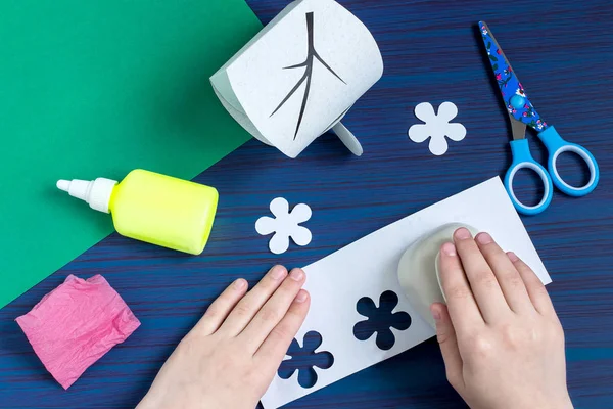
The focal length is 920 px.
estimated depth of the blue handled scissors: 24.7 in
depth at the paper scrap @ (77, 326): 24.0 in
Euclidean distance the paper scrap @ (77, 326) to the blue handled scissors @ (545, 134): 13.4 in
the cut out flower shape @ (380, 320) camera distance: 24.6 in
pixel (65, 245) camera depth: 24.7 in
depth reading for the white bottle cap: 23.7 in
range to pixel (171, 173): 24.8 in
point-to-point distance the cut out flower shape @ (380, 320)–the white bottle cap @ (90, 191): 8.3 in
